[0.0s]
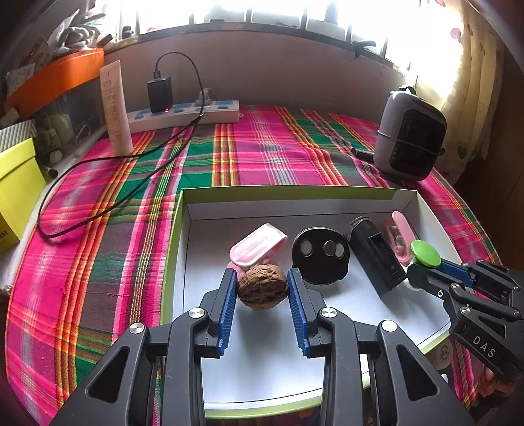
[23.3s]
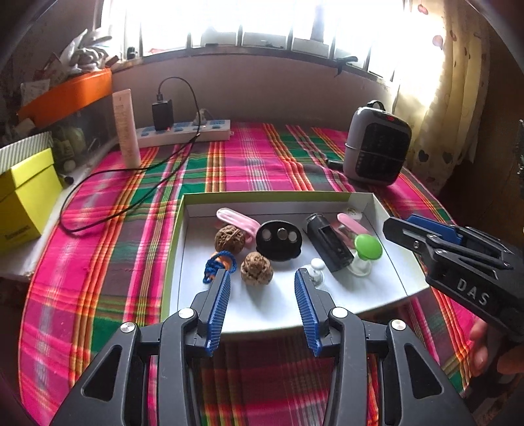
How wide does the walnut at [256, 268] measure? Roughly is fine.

1 inch.

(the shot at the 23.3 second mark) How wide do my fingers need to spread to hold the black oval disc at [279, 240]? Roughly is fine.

2 inches.

